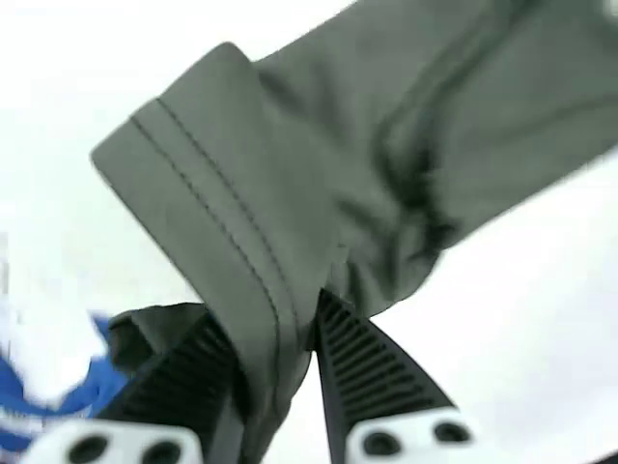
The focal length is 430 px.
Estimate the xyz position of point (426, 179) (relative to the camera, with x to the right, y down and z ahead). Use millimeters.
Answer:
(59, -27, 219)

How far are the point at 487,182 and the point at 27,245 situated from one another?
0.253 meters

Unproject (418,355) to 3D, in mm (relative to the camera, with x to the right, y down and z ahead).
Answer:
(65, 73, 260)

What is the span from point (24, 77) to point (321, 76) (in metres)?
0.155

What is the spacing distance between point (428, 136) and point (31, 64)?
8.11 inches

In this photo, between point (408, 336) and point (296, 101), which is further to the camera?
point (408, 336)

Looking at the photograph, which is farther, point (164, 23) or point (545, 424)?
point (545, 424)

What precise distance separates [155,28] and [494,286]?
0.739ft

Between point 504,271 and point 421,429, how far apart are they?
0.636 feet

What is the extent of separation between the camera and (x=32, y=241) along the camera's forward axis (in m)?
0.249

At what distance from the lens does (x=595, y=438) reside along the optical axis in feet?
0.877

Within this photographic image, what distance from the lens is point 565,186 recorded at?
0.757 feet

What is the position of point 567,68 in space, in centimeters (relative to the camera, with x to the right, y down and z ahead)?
(12.4, -7.9, 21.1)

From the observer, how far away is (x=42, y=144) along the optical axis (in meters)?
0.235

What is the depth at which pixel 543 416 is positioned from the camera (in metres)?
0.266

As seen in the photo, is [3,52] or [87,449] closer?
[87,449]

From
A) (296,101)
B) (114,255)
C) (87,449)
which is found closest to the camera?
(87,449)

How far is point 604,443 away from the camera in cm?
26.8

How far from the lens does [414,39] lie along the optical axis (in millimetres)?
208

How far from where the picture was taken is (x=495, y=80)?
212mm

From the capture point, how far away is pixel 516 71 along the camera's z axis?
0.212m

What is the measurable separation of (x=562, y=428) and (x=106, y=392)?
0.896 feet

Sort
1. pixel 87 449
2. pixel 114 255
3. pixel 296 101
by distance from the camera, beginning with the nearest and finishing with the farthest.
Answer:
pixel 87 449, pixel 296 101, pixel 114 255
